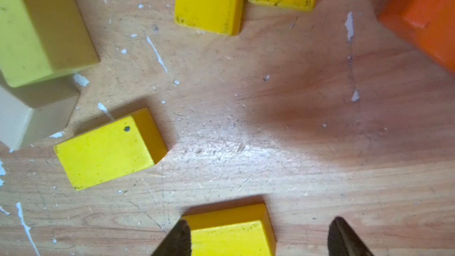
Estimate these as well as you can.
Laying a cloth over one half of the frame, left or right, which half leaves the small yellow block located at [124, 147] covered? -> left
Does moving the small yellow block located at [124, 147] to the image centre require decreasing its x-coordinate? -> no
